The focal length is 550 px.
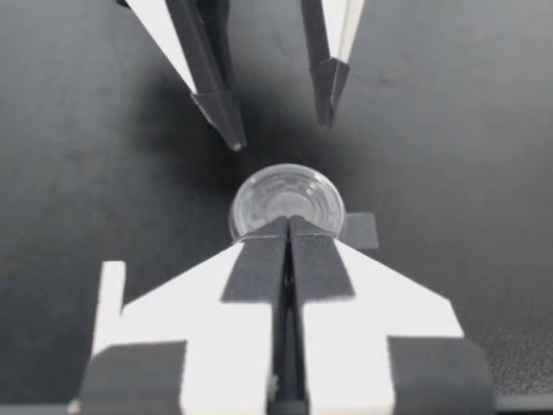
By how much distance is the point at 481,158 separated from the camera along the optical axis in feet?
0.873

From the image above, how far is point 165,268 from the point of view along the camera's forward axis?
0.230 metres

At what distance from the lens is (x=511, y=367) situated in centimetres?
22.0

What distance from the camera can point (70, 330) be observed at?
0.216m

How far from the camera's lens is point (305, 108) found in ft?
0.898

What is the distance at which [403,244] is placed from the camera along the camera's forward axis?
0.242 metres

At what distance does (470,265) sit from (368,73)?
11.3 cm

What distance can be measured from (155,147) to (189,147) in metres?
0.016

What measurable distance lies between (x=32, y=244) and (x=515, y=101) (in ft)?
0.790

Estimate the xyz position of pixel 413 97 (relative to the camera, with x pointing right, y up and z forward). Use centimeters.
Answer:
(6.1, 5.5, 28.1)

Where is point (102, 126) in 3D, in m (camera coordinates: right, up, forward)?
(-0.091, 0.037, 0.261)

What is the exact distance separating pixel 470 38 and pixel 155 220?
0.196m

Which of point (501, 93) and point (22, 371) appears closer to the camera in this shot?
point (22, 371)

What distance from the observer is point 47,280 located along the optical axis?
0.737 ft

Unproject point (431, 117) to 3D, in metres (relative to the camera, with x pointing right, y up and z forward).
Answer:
(0.069, 0.044, 0.276)

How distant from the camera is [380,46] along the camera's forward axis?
0.297 meters

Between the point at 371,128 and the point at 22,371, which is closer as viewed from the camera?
the point at 22,371

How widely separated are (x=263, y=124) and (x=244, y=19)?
2.81 inches

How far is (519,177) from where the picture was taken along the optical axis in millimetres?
262

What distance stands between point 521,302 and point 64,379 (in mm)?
186
